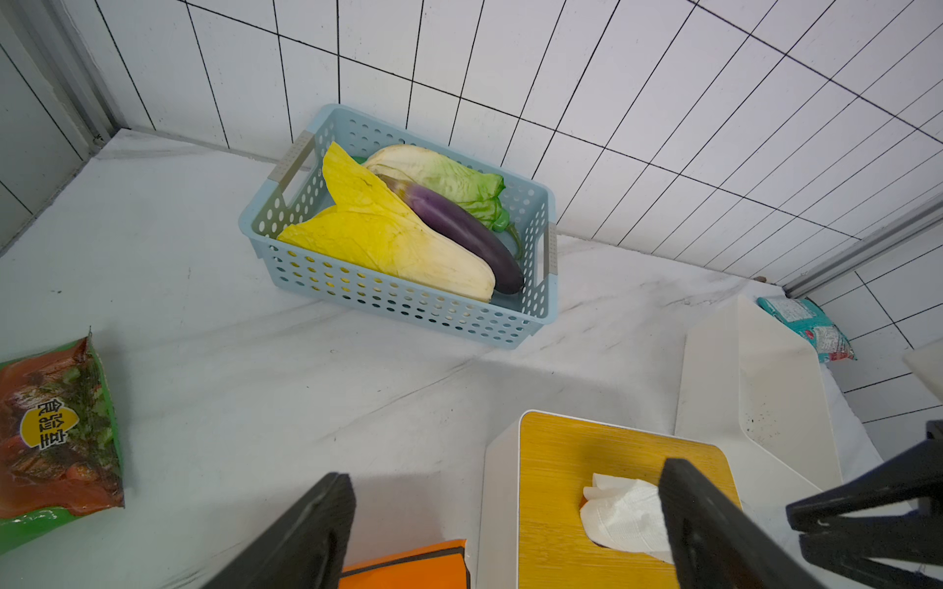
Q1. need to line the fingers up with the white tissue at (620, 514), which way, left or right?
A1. right

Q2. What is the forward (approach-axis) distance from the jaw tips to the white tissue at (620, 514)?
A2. about 8.4 cm

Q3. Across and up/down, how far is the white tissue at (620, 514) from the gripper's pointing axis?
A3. 9.5 cm to the right, 15.1 cm down

